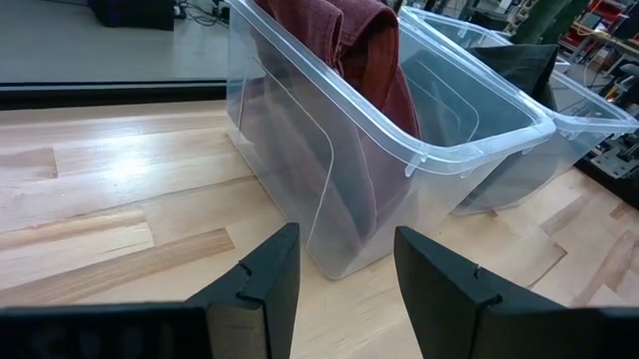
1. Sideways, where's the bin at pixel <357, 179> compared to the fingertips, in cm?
right 1.2 cm
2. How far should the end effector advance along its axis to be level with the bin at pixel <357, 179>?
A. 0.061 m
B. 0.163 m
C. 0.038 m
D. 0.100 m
D
